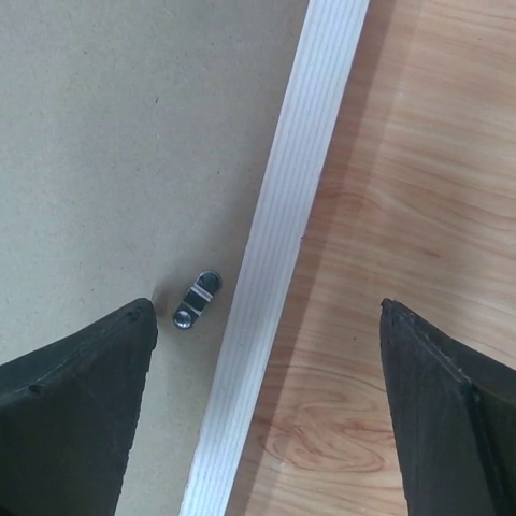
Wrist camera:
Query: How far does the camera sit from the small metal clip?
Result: 6.1 inches.
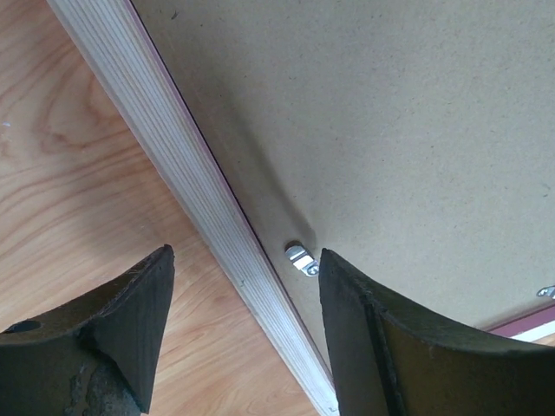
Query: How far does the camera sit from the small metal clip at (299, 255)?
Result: 6.7 inches.
